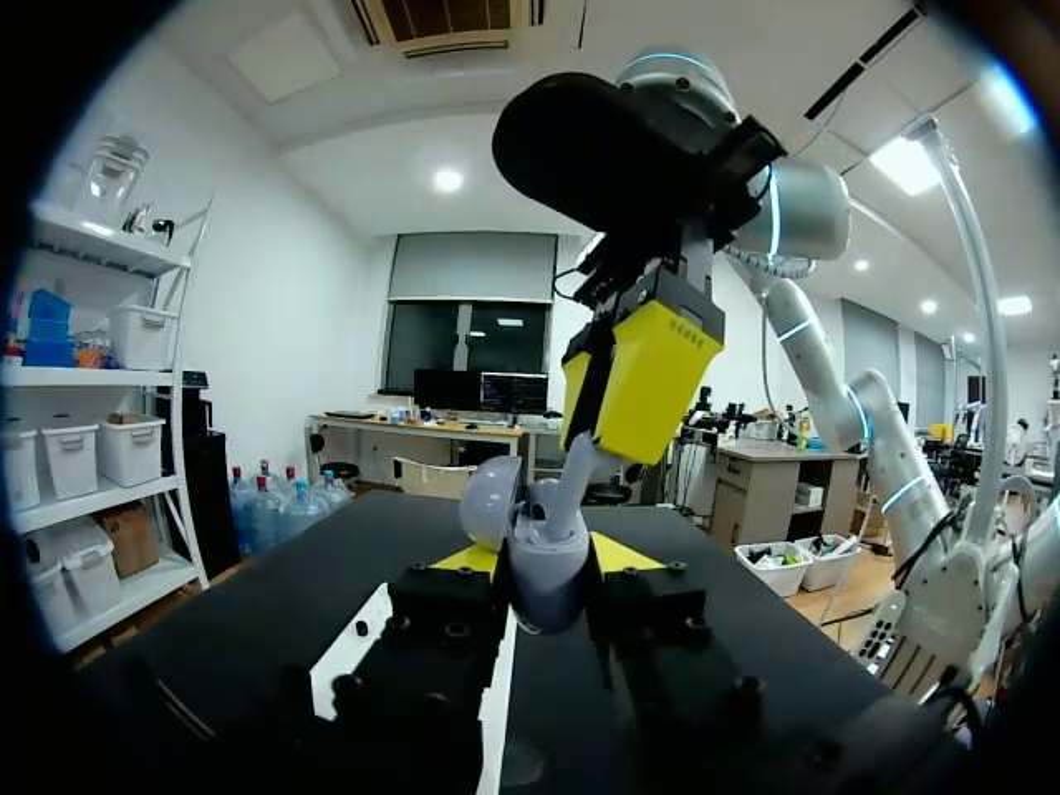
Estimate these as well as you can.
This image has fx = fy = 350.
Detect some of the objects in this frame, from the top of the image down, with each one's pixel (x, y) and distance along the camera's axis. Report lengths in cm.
computer monitor: [433, 388]; 275.2 cm
computer monitor: [509, 393]; 277.3 cm
clear plastic bottle: [335, 496]; 157.9 cm
clear plastic bottle: [264, 507]; 126.1 cm
clear plastic bottle: [303, 509]; 133.9 cm
white storage bin: [785, 582]; 117.6 cm

